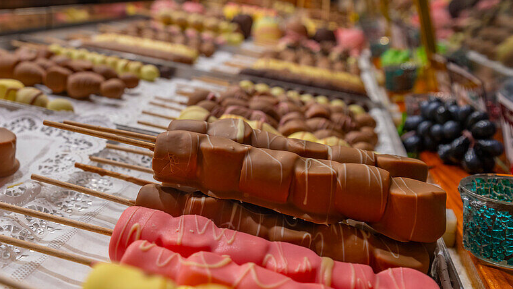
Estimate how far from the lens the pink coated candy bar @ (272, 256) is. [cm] 28.1
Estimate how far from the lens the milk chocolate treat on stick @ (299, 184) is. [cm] 30.3
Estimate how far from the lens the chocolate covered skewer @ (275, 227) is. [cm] 30.6
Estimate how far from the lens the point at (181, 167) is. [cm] 31.4
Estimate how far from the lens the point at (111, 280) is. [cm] 20.8
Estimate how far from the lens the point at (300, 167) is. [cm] 30.5
